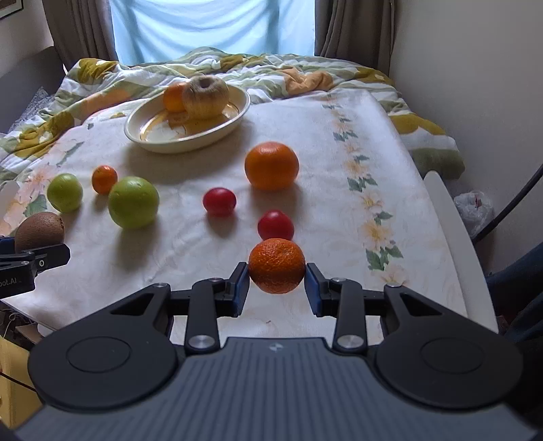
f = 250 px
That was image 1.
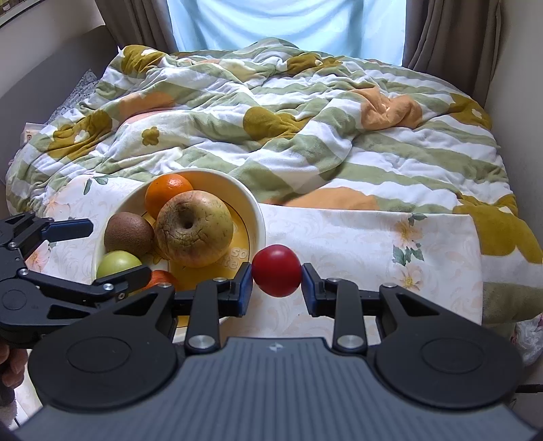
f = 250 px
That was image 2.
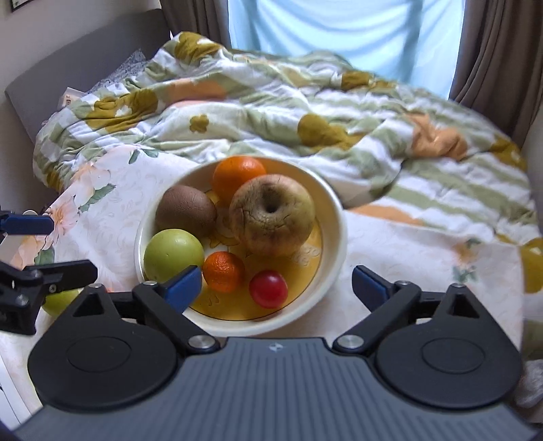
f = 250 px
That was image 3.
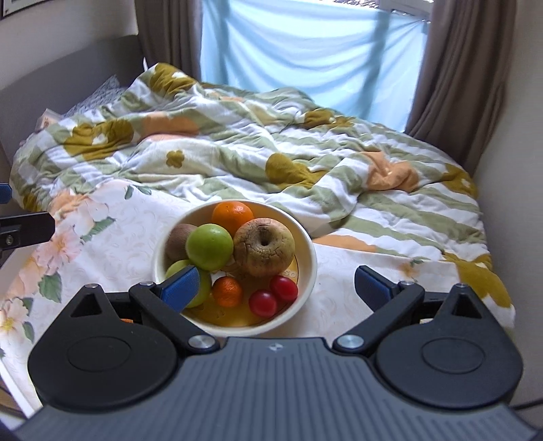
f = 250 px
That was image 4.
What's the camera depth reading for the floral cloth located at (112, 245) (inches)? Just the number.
12.6
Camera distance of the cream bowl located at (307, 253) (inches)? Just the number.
12.0
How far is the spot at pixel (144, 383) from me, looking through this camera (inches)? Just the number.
1.5
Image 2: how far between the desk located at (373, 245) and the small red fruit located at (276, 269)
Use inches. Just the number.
6.0
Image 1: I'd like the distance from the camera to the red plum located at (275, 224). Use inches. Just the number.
8.5
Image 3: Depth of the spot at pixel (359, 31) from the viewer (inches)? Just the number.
39.7
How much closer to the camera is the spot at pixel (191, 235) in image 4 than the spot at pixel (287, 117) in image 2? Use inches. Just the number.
16.2
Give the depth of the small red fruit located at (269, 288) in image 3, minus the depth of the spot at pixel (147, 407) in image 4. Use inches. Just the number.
6.1
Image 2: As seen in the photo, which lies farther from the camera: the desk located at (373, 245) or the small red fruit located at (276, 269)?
desk
